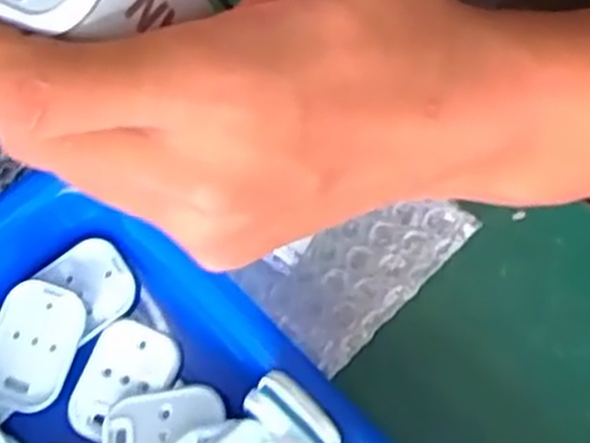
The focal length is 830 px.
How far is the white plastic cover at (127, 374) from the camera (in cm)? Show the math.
Endpoints: (151, 327), (93, 442)
True size ≈ 4.3 cm
Apparent size = √((151 - 93)² + (442 - 327)²) = 129 px
Depth = focal length · true size / apparent size = 830 · 4.3 / 129 = 27.7 cm
